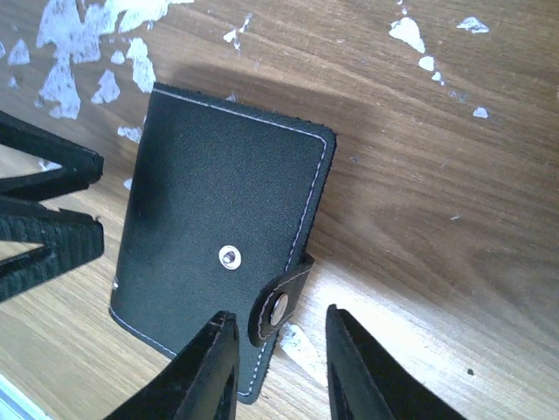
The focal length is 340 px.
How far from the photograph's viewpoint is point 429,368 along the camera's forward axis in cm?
12.4

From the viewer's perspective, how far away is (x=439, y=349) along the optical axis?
122 mm

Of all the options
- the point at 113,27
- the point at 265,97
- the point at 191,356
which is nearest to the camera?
the point at 191,356

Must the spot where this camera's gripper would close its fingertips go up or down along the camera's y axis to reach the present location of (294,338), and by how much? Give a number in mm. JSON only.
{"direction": "down", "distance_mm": 20}

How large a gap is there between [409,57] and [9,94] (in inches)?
8.04

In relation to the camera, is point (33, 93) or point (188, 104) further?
point (33, 93)

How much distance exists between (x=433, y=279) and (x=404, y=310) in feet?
0.051

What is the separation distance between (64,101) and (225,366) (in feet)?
0.527

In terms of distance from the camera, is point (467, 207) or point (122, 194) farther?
point (122, 194)

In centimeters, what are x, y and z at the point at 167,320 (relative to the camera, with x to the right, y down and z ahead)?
(-4.6, 4.5, 13.9)

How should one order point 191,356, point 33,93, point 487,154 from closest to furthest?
point 191,356 → point 487,154 → point 33,93

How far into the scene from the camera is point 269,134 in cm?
11.2

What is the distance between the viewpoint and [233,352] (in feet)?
0.307

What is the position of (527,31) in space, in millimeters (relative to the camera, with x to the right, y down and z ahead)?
(73, -53, 100)

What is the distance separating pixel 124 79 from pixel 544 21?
0.159 m

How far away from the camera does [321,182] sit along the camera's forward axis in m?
0.108

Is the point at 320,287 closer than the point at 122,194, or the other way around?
the point at 320,287

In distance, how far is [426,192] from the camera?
4.58 inches

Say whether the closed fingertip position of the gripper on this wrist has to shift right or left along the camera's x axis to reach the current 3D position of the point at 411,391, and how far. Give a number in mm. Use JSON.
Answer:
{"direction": "right", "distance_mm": 20}

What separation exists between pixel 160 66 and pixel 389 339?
146mm

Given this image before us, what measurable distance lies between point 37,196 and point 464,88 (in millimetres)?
173

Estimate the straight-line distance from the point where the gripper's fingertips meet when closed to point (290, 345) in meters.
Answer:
0.053

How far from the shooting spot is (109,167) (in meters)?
0.166

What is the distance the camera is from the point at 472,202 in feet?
0.366

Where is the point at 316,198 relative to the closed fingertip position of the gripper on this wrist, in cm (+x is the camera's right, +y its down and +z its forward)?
(1.1, -3.7, 1.3)

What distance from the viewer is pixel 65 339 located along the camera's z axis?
0.643ft

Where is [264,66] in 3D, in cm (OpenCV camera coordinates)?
(-0.6, -5.6, 13.1)
